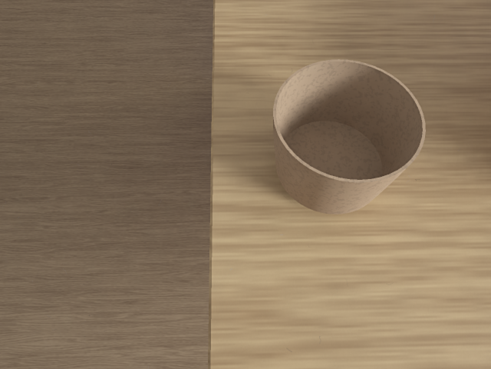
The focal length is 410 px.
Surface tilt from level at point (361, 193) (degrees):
84
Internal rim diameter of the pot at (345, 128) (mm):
105
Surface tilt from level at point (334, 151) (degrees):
0
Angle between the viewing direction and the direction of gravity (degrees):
28
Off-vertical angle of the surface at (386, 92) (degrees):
6
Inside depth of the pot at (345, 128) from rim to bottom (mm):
66
